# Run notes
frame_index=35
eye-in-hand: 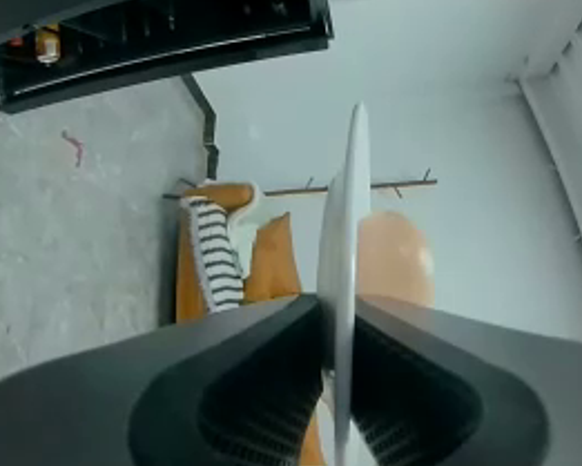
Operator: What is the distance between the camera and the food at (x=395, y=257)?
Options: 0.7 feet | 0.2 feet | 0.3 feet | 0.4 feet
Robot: 0.4 feet
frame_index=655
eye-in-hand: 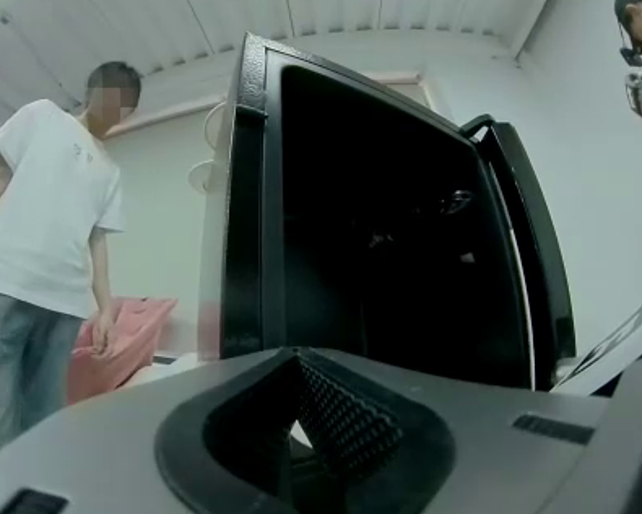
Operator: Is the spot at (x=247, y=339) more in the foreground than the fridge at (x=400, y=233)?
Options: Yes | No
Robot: Yes
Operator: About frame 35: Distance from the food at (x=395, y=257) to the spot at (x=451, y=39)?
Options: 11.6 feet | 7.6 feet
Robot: 7.6 feet
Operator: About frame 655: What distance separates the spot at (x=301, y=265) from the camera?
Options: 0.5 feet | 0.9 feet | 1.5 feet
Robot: 1.5 feet
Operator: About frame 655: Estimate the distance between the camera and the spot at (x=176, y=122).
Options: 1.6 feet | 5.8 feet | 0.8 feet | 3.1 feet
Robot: 5.8 feet
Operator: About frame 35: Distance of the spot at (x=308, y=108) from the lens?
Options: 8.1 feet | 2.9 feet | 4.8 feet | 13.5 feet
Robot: 8.1 feet
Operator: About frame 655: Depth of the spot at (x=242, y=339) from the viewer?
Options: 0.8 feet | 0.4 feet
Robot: 0.4 feet
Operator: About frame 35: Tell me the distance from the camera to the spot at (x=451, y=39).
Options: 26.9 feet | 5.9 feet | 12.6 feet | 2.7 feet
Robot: 5.9 feet
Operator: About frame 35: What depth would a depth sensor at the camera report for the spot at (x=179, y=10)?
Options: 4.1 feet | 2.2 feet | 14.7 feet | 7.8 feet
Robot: 2.2 feet
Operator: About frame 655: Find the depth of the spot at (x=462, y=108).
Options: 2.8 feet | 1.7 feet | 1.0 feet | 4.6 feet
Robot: 4.6 feet
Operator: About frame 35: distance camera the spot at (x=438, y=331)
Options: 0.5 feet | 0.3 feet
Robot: 0.3 feet
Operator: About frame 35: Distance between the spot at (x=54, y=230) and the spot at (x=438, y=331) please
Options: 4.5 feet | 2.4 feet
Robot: 4.5 feet
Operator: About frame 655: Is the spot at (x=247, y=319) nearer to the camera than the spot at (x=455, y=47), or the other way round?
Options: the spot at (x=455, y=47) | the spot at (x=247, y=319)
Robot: the spot at (x=247, y=319)
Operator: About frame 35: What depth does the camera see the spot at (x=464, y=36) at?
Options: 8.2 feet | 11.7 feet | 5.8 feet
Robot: 5.8 feet
